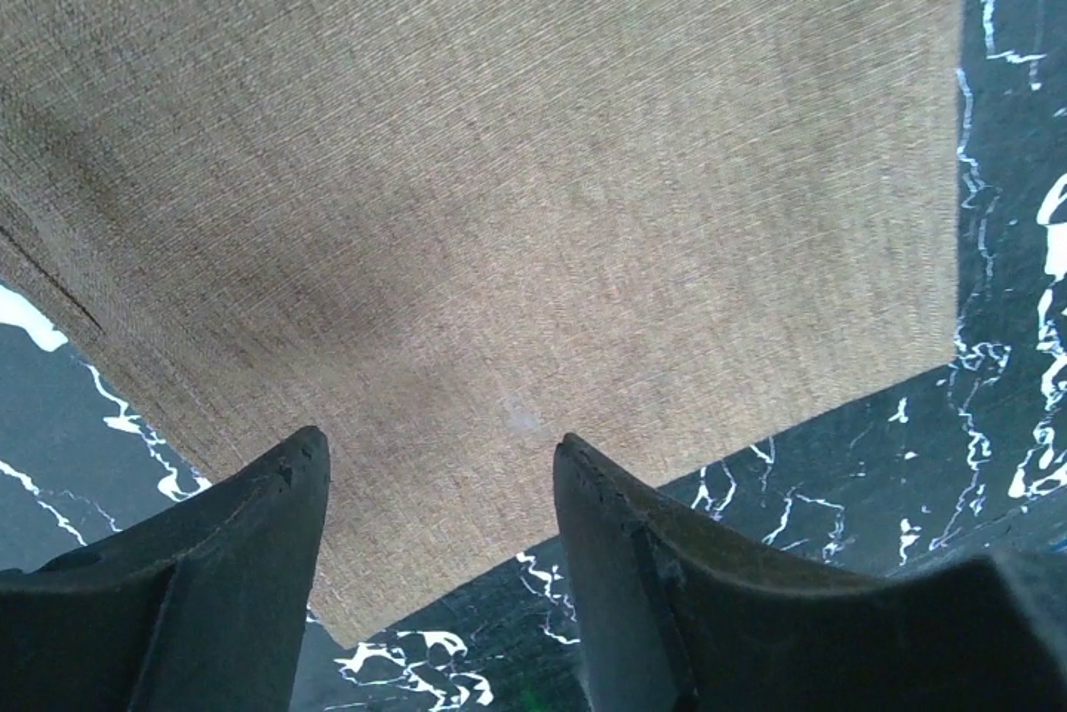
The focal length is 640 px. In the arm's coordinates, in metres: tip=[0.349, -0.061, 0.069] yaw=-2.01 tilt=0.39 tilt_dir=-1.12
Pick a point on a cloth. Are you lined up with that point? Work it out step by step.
Cloth: pixel (452, 229)
Spot straight below the gripper: (394, 325)
Error right in the picture ≈ 0.017 m
Error up in the picture ≈ 0.029 m
Picture right, in the arm's axes = (cos(yaw), sin(yaw)) = (cos(-2.01), sin(-2.01)) = (-0.425, -0.905)
Picture up, in the arm's axes = (-sin(yaw), cos(yaw)) = (0.905, -0.425)
Move = error right · picture right + error up · picture up = 0.017 · (-0.425, -0.905) + 0.029 · (0.905, -0.425) = (0.019, -0.028) m
New position = tip + move = (0.349, -0.061) + (0.019, -0.028) = (0.368, -0.089) m
Length of the move = √(0.019² + (-0.028)²) = 0.034 m
Lined up (within 0.02 m)? 0.034 ≥ 0.02, so no
